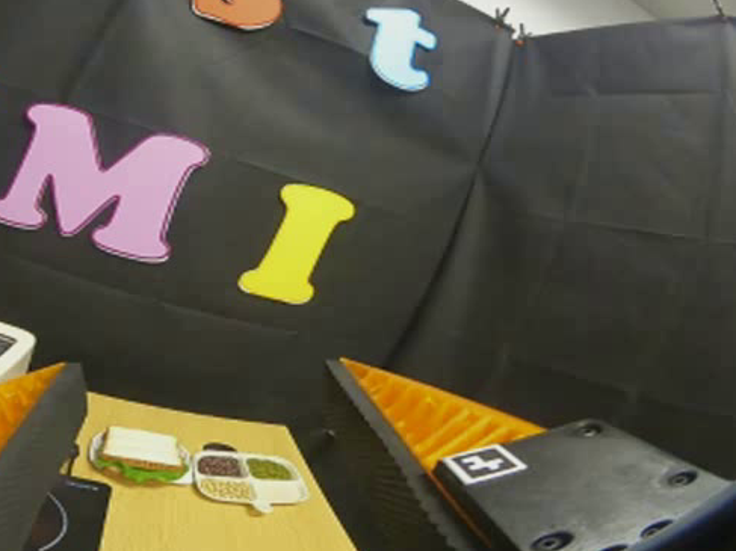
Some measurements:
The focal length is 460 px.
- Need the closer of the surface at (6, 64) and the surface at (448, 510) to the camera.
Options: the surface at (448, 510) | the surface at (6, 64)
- the surface at (448, 510)
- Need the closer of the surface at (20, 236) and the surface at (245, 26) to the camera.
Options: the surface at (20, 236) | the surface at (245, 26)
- the surface at (20, 236)
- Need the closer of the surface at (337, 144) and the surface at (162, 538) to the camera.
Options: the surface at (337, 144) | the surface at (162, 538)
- the surface at (162, 538)
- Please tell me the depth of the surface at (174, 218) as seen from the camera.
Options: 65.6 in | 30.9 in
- 30.9 in
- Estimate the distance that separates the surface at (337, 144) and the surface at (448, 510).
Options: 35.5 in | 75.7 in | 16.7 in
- 35.5 in
